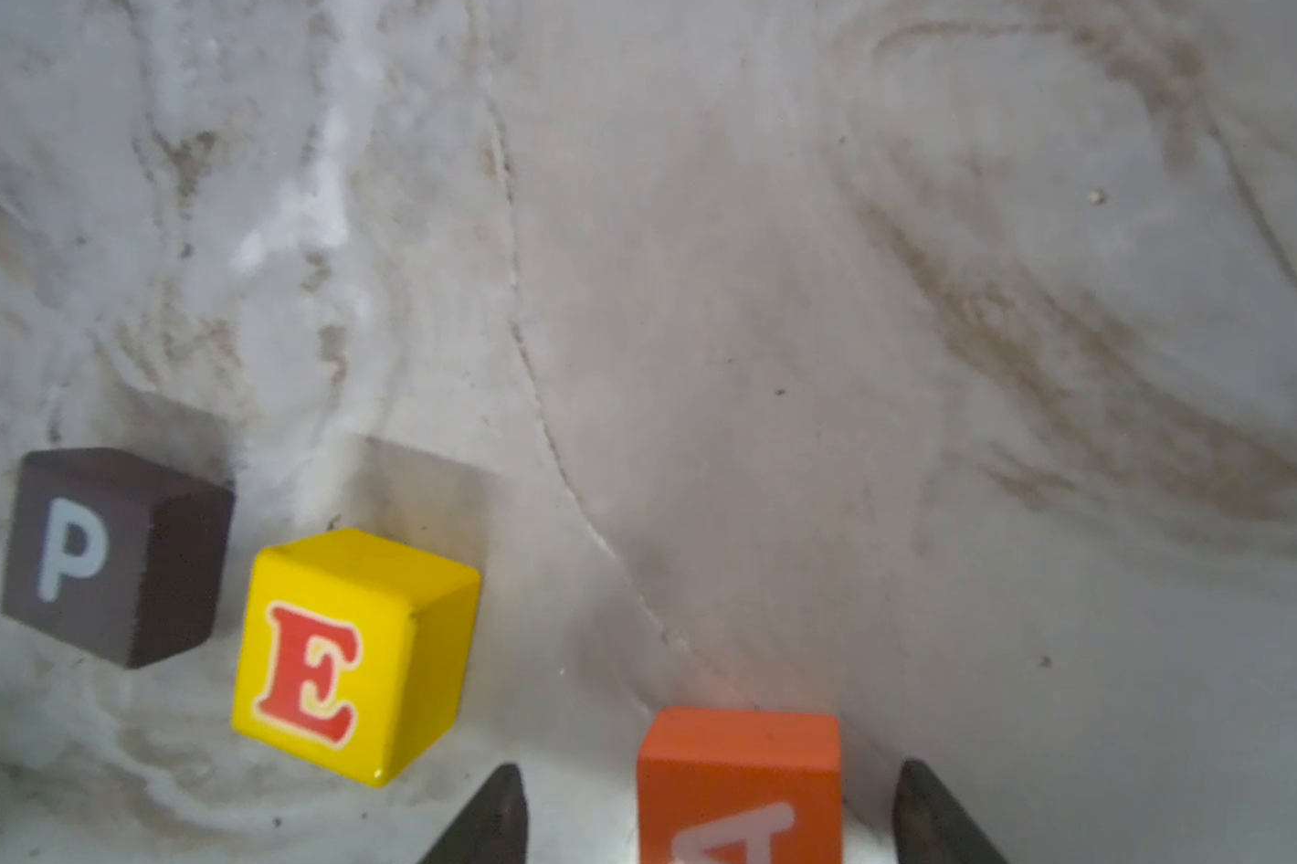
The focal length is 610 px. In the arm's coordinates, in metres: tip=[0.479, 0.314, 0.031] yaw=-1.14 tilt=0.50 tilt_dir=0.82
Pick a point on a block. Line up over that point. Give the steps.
Block: at (739, 775)
Going straight down, the gripper lands at: (715, 796)
Error right in the picture ~ 0.004 m
Error up in the picture ~ 0.007 m
Picture right, in the arm's axes = (cos(yaw), sin(yaw)) = (cos(-1.14), sin(-1.14)) = (0.418, -0.909)
Picture up, in the arm's axes = (-sin(yaw), cos(yaw)) = (0.909, 0.418)
Move = error right * picture right + error up * picture up = 0.004 * (0.418, -0.909) + 0.007 * (0.909, 0.418) = (0.008, -0.001) m
Target = tip + move = (0.479, 0.314) + (0.008, -0.001) = (0.487, 0.313) m
Distance to move = sqrt(0.008**2 + (-0.001)**2) = 0.008 m
Lined up before the move (within 0.02 m)? 0.008 < 0.02, so yes
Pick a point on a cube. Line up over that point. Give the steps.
Cube: at (118, 524)
Going straight down, the gripper lands at: (715, 796)
Error right in the picture ~ -0.102 m
Error up in the picture ~ 0.037 m
Picture right, in the arm's axes = (cos(yaw), sin(yaw)) = (cos(-1.14), sin(-1.14)) = (0.418, -0.909)
Picture up, in the arm's axes = (-sin(yaw), cos(yaw)) = (0.909, 0.418)
Move = error right * picture right + error up * picture up = -0.102 * (0.418, -0.909) + 0.037 * (0.909, 0.418) = (-0.009, 0.108) m
Target = tip + move = (0.479, 0.314) + (-0.009, 0.108) = (0.470, 0.422) m
Distance to move = sqrt((-0.009)**2 + 0.108**2) = 0.108 m
Lined up before the move (within 0.02 m)? 0.108 >= 0.02, so no
